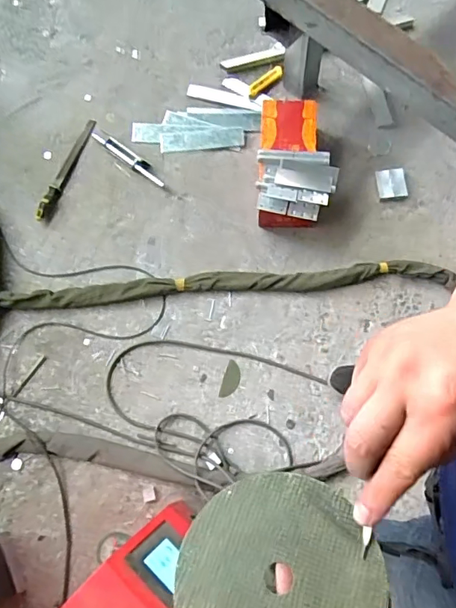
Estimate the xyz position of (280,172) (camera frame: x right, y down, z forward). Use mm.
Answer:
(144, -352, 1317)

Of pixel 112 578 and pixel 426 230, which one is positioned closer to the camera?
pixel 112 578

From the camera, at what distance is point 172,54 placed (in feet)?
5.339

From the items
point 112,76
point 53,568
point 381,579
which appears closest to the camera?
point 381,579

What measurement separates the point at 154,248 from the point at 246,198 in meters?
0.316

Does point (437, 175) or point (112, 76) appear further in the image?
point (112, 76)

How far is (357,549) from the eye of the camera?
0.848 feet

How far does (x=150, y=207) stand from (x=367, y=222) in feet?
2.120

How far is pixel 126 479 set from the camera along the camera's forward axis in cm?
125.5

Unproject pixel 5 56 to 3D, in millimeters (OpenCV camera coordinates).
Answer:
(-722, -801, 1656)

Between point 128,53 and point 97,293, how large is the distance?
0.831 m

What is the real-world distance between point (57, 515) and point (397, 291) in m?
1.098

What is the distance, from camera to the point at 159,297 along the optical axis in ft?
4.504

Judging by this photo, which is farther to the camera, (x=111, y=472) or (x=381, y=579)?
(x=111, y=472)

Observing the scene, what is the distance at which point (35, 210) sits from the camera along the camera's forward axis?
1.462 meters

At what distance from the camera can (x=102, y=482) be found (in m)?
1.261

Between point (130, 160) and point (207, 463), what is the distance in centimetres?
92.1

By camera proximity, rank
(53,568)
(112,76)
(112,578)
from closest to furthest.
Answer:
(112,578), (53,568), (112,76)

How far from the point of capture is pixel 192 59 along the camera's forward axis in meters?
1.621

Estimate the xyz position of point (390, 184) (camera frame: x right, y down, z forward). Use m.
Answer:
(0.493, -0.357, 1.451)

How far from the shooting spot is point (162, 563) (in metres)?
0.946

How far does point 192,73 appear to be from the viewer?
1.611 meters

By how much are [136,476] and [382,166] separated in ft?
3.763
